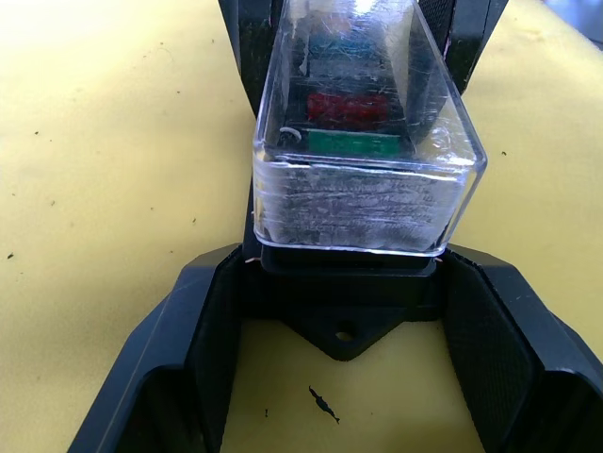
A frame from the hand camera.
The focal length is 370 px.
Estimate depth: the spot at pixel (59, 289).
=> Around 9.8 centimeters.
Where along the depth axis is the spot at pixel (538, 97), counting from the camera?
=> Approximately 16.5 centimeters.
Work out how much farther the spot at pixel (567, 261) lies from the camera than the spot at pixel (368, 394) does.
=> The spot at pixel (567, 261) is 2.1 centimeters farther back.
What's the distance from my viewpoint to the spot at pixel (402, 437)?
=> Around 8.0 centimeters.
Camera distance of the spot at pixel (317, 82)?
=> Close to 8.7 centimeters.
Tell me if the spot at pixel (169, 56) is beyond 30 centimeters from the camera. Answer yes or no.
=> no
